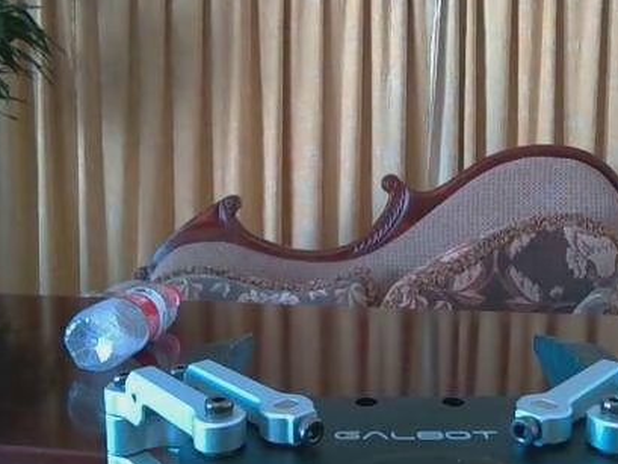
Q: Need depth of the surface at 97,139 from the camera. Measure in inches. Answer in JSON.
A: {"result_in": 108.1}
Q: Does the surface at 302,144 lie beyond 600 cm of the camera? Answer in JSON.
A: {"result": false}
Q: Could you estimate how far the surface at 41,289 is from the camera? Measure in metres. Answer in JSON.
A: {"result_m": 2.793}
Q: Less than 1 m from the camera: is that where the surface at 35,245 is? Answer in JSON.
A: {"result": false}
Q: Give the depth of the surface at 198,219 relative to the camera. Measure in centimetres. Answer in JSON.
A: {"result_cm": 212.5}
